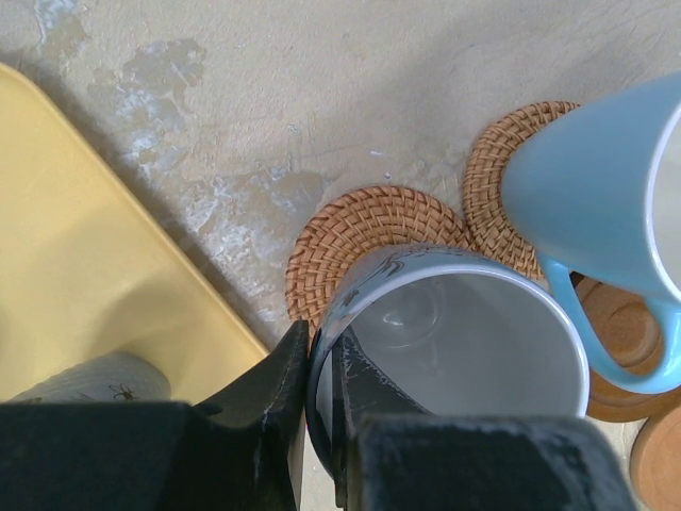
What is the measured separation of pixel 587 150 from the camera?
5.77 inches

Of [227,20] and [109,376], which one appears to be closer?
[109,376]

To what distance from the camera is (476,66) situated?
216 millimetres

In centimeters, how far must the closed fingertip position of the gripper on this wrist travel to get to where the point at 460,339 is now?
7.3

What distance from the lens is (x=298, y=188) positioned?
21.3cm

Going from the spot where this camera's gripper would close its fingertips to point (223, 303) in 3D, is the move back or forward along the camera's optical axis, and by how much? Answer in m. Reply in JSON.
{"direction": "forward", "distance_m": 0.055}

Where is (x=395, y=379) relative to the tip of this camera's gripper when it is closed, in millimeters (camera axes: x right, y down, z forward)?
(32, 33, 49)

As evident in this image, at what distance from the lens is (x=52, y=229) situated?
19.5 centimetres

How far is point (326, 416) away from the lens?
0.366 feet

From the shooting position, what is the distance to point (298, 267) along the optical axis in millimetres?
214

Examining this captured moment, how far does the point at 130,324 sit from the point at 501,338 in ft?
0.576

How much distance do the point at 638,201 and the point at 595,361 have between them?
74mm

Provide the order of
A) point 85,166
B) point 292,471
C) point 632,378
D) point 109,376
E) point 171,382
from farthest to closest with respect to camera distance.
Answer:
point 171,382 → point 85,166 → point 109,376 → point 632,378 → point 292,471

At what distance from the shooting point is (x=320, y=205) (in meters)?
0.216

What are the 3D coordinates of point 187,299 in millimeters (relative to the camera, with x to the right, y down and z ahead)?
(-80, 21, 210)

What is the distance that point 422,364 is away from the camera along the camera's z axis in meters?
0.199

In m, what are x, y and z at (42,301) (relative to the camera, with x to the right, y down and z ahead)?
(-0.148, 0.021, 0.200)

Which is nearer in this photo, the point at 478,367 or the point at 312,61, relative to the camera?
the point at 478,367

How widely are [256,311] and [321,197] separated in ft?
0.226

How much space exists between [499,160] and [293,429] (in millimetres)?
189

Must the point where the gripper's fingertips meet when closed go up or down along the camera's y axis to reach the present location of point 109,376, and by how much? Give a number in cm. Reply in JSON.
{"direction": "down", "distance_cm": 2.4}

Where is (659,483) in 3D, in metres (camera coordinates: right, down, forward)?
(0.208, 0.149, 0.272)

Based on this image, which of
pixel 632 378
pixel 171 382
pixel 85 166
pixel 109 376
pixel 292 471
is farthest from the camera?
pixel 171 382

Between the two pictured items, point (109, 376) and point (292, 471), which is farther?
point (109, 376)

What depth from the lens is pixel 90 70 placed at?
190 mm

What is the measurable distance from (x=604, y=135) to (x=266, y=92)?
0.148 metres

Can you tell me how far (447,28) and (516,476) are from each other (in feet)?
0.751
